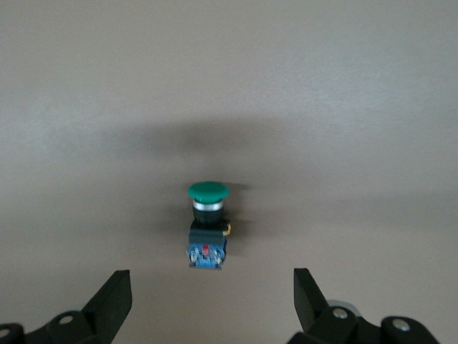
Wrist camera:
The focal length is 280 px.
Find the button and give the pixel.
x=207, y=226
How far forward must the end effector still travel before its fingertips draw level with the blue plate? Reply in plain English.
I can't find the blue plate in this picture.
